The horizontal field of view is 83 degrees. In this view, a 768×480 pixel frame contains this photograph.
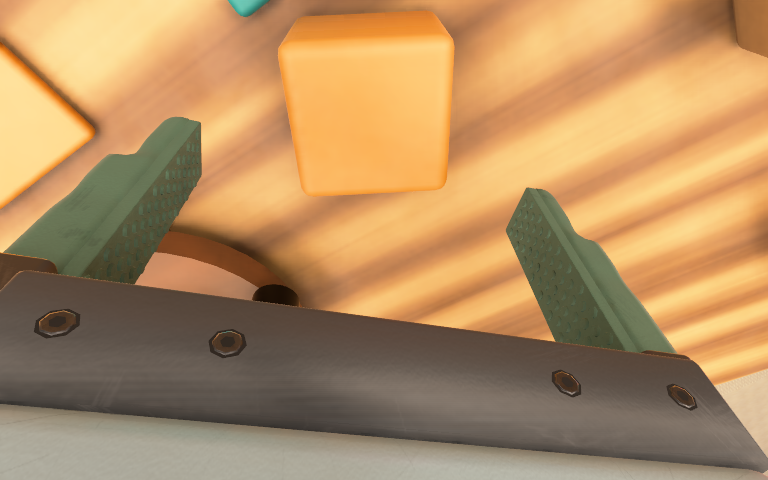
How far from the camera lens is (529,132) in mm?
215

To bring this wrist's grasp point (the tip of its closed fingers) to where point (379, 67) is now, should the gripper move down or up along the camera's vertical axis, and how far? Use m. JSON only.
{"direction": "up", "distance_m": 0.037}

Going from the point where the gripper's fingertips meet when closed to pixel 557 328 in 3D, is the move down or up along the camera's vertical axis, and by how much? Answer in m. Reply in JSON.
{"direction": "down", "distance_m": 0.046}

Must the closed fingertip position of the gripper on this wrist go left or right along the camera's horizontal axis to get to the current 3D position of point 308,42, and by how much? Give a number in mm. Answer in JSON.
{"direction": "left", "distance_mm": 19}

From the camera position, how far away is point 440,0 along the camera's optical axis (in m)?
0.178

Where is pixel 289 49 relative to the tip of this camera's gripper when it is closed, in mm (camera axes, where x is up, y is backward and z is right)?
(42, 9, -25)

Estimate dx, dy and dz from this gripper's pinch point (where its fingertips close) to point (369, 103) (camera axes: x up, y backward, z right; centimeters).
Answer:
(2.7, -0.1, 0.0)

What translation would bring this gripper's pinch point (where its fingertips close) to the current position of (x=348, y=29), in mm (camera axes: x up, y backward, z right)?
(54, -1, -7)

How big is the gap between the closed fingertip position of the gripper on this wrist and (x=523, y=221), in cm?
5.6

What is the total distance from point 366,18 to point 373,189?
0.215 feet

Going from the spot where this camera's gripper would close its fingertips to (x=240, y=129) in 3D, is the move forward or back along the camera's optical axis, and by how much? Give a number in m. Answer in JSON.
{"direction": "forward", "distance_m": 0.057}

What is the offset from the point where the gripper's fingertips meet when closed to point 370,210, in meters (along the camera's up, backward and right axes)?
(-0.004, -0.088, -0.002)

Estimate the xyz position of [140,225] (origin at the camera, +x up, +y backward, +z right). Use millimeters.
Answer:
(3, -101, -57)

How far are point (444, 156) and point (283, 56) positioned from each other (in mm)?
68

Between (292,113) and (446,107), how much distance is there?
0.181 ft

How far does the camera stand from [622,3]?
0.596 ft

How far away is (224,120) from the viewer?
0.674 feet

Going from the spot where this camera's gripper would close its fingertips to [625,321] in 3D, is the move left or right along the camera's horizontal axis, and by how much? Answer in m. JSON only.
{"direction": "right", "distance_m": 0.063}

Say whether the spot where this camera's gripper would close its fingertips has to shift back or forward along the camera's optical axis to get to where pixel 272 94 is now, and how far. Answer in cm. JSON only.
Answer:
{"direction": "forward", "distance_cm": 4.8}

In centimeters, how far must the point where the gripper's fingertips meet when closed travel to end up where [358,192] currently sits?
2.4
